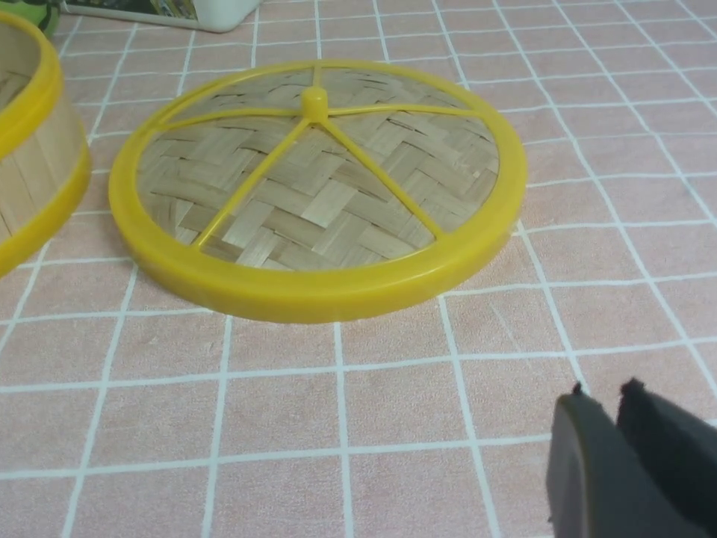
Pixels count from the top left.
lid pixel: (x=317, y=195)
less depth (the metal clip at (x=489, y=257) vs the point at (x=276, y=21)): can't see any metal clip
